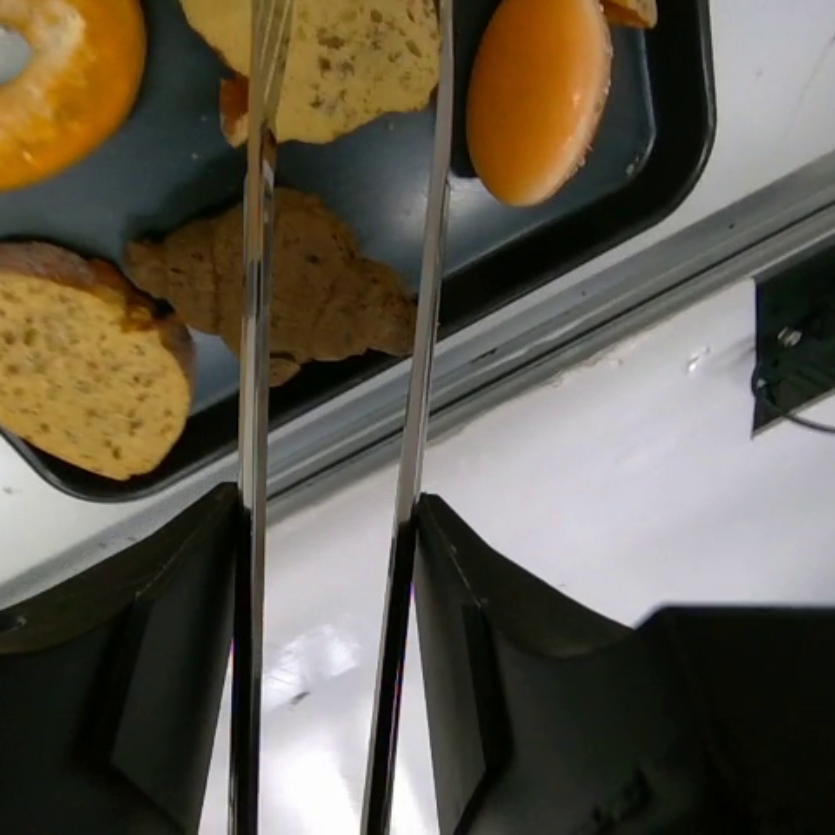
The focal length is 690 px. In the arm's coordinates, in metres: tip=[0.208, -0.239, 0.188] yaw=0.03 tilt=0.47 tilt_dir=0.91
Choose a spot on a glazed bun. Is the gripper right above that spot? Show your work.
Glazed bun: pixel (536, 87)
Spot straight below the gripper: (231, 297)
Offset right in the picture ≈ 0.120 m
Offset up in the picture ≈ 0.070 m
Picture right, in the arm's axes = (cos(yaw), sin(yaw)) = (cos(0.03), sin(0.03)) = (1.000, 0.030)
Picture up, in the arm's axes = (-sin(yaw), cos(yaw)) = (-0.030, 1.000)
Move = offset right * picture right + offset up * picture up = 0.120 * (1.000, 0.030) + 0.070 * (-0.030, 1.000) = (0.118, 0.074) m
Target = tip + move = (0.208, -0.239) + (0.118, 0.074) = (0.326, -0.165) m
Distance to move = sqrt(0.118^2 + 0.074^2) = 0.139 m
Lined up (within 0.02 m)? 0.139 >= 0.02, so no
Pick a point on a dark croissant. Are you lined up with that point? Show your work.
Dark croissant: pixel (284, 287)
Spot straight below the gripper: (231, 297)
Offset right in the picture ≈ 0.019 m
Offset up in the picture ≈ 0.004 m
Picture right, in the arm's axes = (cos(yaw), sin(yaw)) = (cos(0.03), sin(0.03)) = (1.000, 0.030)
Picture up, in the arm's axes = (-sin(yaw), cos(yaw)) = (-0.030, 1.000)
Move = offset right * picture right + offset up * picture up = 0.019 * (1.000, 0.030) + 0.004 * (-0.030, 1.000) = (0.019, 0.005) m
Target = tip + move = (0.208, -0.239) + (0.019, 0.005) = (0.227, -0.234) m
Distance to move = sqrt(0.019^2 + 0.005^2) = 0.01965 m
Lined up (within 0.02 m)? 0.01965 < 0.02, so yes
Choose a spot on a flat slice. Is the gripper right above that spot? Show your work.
Flat slice: pixel (336, 61)
Spot straight below the gripper: (231, 297)
Offset right in the picture ≈ 0.047 m
Offset up in the picture ≈ 0.080 m
Picture right, in the arm's axes = (cos(yaw), sin(yaw)) = (cos(0.03), sin(0.03)) = (1.000, 0.030)
Picture up, in the arm's axes = (-sin(yaw), cos(yaw)) = (-0.030, 1.000)
Move = offset right * picture right + offset up * picture up = 0.047 * (1.000, 0.030) + 0.080 * (-0.030, 1.000) = (0.045, 0.081) m
Target = tip + move = (0.208, -0.239) + (0.045, 0.081) = (0.253, -0.158) m
Distance to move = sqrt(0.045^2 + 0.081^2) = 0.093 m
Lined up (within 0.02 m)? 0.093 >= 0.02, so no
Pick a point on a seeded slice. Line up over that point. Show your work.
Seeded slice: pixel (58, 357)
Spot straight below the gripper: (231, 297)
Offset right in the picture ≈ -0.067 m
Offset up in the picture ≈ -0.020 m
Picture right, in the arm's axes = (cos(yaw), sin(yaw)) = (cos(0.03), sin(0.03)) = (1.000, 0.030)
Picture up, in the arm's axes = (-sin(yaw), cos(yaw)) = (-0.030, 1.000)
Move = offset right * picture right + offset up * picture up = -0.067 * (1.000, 0.030) + (-0.020) * (-0.030, 1.000) = (-0.066, -0.022) m
Target = tip + move = (0.208, -0.239) + (-0.066, -0.022) = (0.142, -0.261) m
Distance to move = sqrt((-0.066)^2 + (-0.022)^2) = 0.070 m
Lined up before the move (within 0.02 m)? 0.070 >= 0.02, so no
